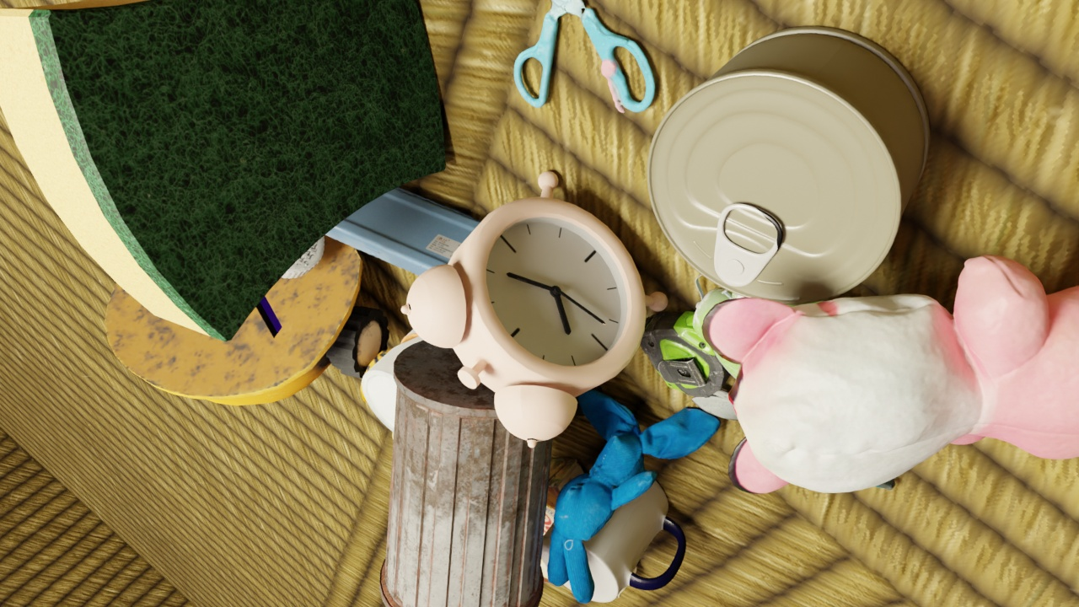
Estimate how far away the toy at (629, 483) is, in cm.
60.0
